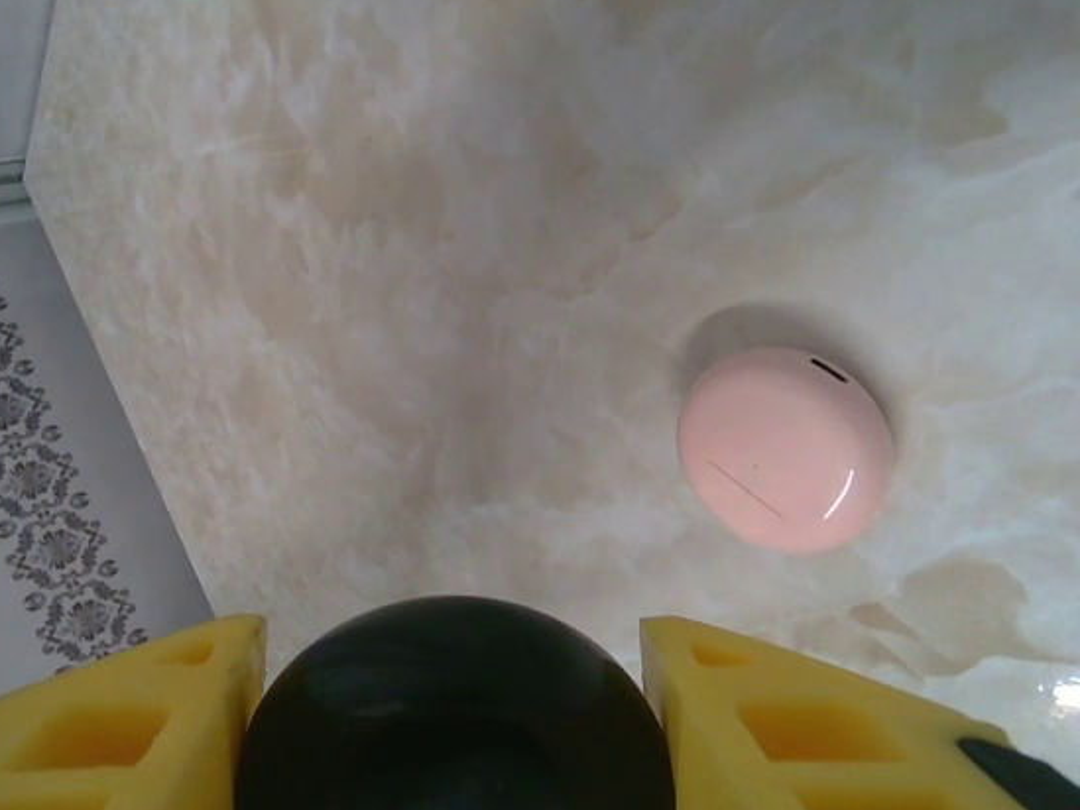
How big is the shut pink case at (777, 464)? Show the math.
True size ≈ 4.7 cm
Edges: (742, 536), (829, 362)
Apparent size = √((829 - 742)² + (536 - 362)²) = 195 px
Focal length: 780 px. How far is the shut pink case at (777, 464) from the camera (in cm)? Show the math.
Depth = focal length × true size / apparent size = 780 × 4.7 / 195 = 18.8 cm
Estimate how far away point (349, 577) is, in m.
0.394
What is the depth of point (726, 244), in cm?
19.0
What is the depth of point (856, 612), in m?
0.192
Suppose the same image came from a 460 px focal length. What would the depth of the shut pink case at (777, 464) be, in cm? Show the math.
Depth = focal length × true size / apparent size = 460 × 4.7 / 195 = 11.1 cm
